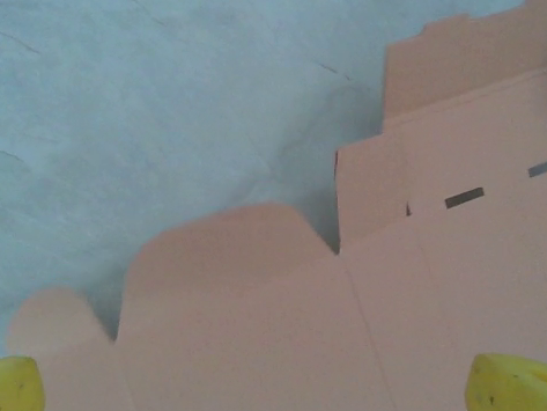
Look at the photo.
(1) Estimate depth: point column 427, row 226. Measure in mm.
Solution: 215 mm
(2) Point column 110, row 329 or point column 251, row 85: which one is nearer the camera?
Solution: point column 110, row 329
(3) Find the depth of point column 459, row 240. Measure in mm.
Solution: 218 mm
